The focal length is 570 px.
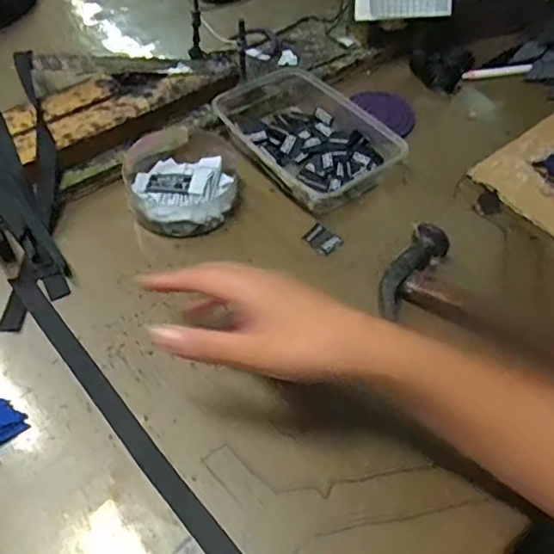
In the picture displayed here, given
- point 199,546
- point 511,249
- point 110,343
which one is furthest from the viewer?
point 511,249

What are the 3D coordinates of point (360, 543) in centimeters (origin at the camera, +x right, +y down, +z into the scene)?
(5.0, 16.2, 34.7)

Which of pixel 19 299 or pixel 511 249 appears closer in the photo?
pixel 19 299

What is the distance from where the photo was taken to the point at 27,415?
0.385 m

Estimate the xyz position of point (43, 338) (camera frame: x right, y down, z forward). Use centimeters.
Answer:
(-17.3, 4.5, 42.2)

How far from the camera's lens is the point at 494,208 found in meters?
0.538

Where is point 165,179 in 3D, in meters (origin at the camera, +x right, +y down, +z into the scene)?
(-0.099, -0.087, 0.508)

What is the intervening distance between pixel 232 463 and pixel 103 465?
3.26 inches

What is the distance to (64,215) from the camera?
0.493m

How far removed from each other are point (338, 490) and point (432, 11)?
521mm

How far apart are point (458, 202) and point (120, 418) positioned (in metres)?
0.356

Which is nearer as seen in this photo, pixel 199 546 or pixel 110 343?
pixel 199 546

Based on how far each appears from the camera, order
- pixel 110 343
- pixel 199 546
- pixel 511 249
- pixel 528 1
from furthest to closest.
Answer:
pixel 528 1, pixel 511 249, pixel 110 343, pixel 199 546

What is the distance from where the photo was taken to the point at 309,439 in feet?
1.261

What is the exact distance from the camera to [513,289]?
0.474 metres

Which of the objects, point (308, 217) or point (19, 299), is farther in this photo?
point (308, 217)

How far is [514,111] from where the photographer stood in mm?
645

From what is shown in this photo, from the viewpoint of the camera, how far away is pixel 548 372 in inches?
17.18

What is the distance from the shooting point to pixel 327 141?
0.570 meters

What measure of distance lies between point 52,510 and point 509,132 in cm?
56.3

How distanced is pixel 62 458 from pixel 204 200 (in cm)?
23.3

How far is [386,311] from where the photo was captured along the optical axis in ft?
1.450

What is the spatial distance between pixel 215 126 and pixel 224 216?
115 millimetres
